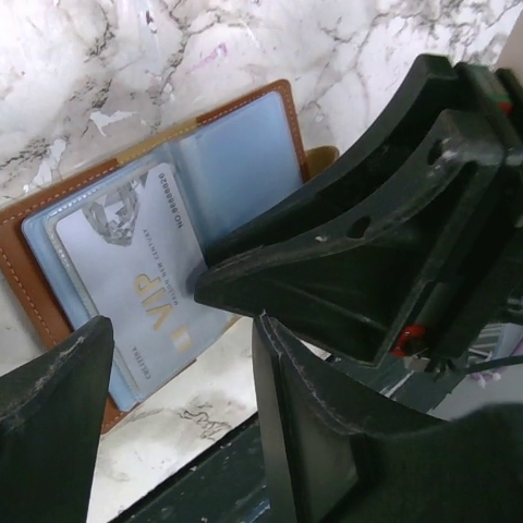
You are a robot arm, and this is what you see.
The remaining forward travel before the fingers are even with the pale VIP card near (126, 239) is 1.9 in.
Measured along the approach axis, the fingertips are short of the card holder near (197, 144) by 3.5 in.
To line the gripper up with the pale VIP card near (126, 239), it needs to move 1.0 in to the left.
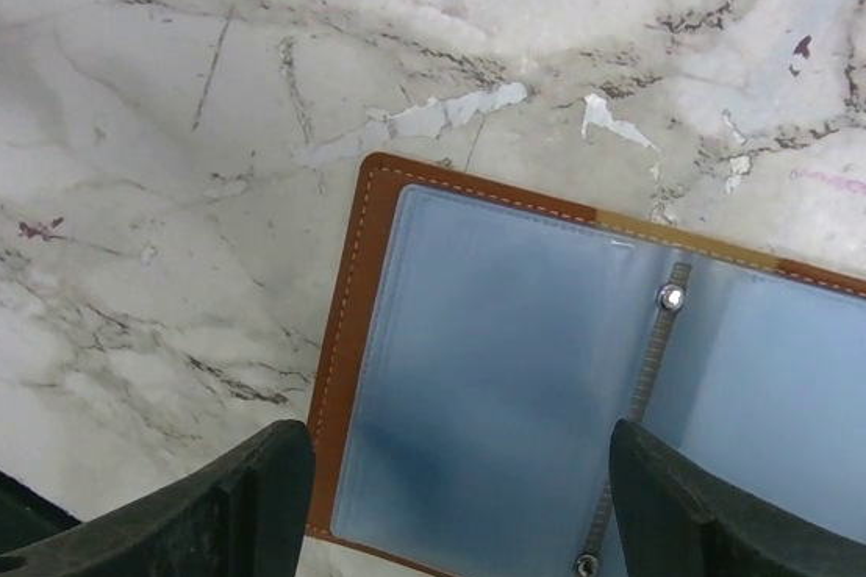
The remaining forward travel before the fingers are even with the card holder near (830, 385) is 0.5 in.
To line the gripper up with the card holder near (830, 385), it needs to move 3.4 in to the right.
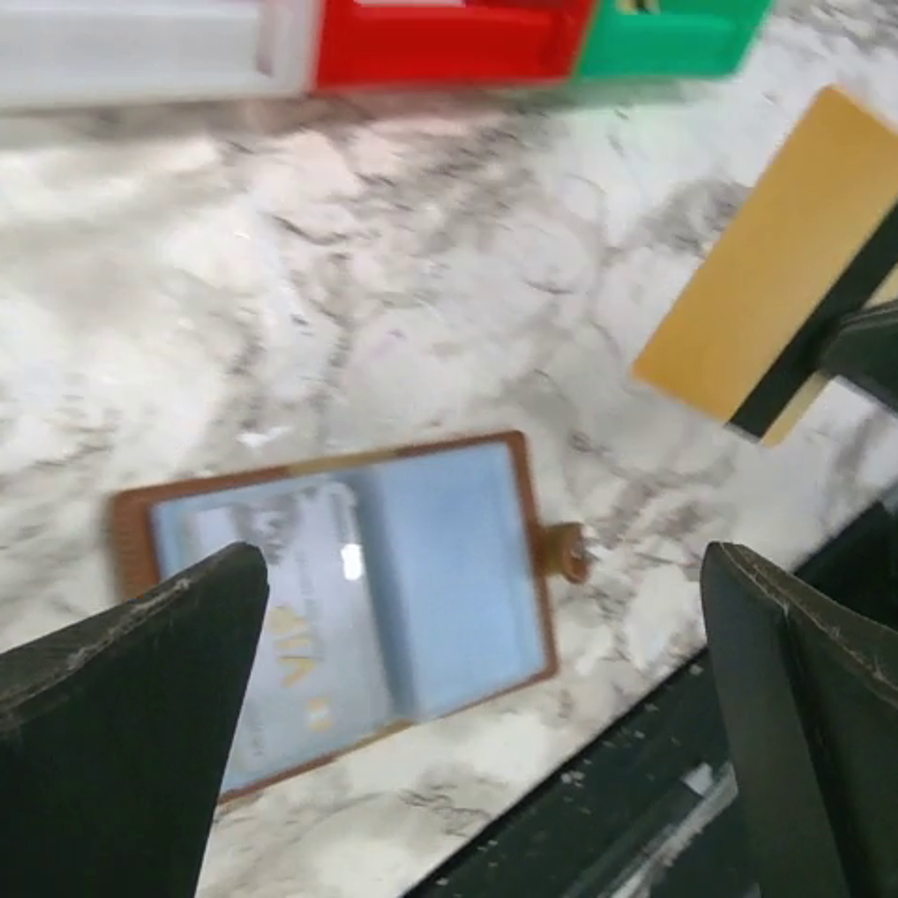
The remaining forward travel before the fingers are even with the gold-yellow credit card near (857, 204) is 3.7 in.
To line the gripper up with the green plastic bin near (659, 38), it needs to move 2.7 in to the right.
